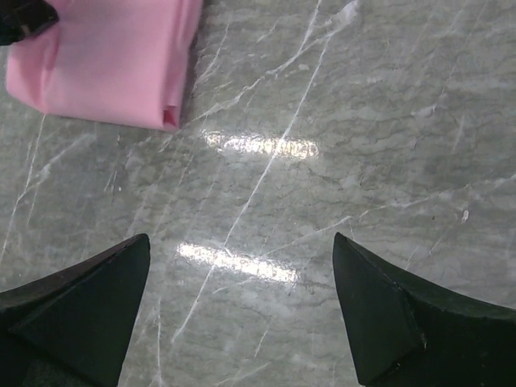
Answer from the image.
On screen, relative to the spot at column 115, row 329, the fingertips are higher.
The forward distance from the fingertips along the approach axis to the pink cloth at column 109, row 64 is 9 inches.
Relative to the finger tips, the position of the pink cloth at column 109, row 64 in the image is higher.
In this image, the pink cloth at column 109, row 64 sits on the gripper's left.
